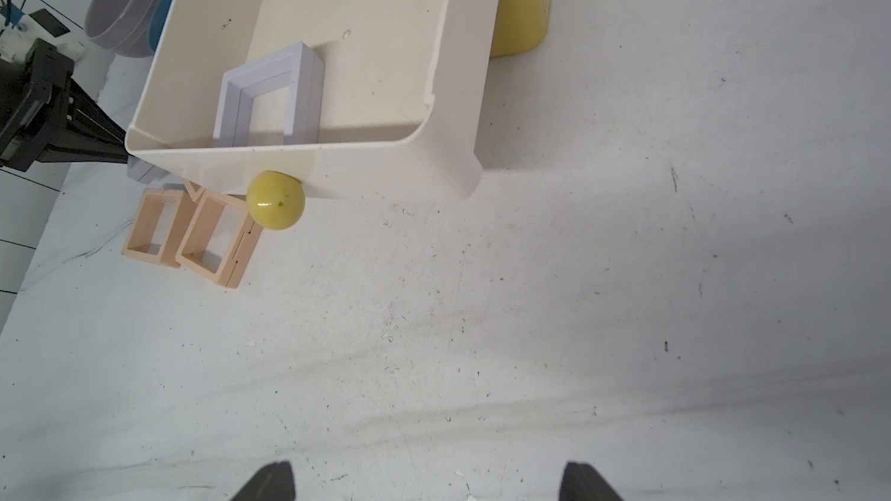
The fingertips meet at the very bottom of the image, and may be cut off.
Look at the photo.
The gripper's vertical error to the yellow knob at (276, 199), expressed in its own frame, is 0.023 m up.
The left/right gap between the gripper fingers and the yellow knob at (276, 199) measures 0.076 m to the left.
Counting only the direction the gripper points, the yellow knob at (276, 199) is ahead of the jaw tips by 0.127 m.
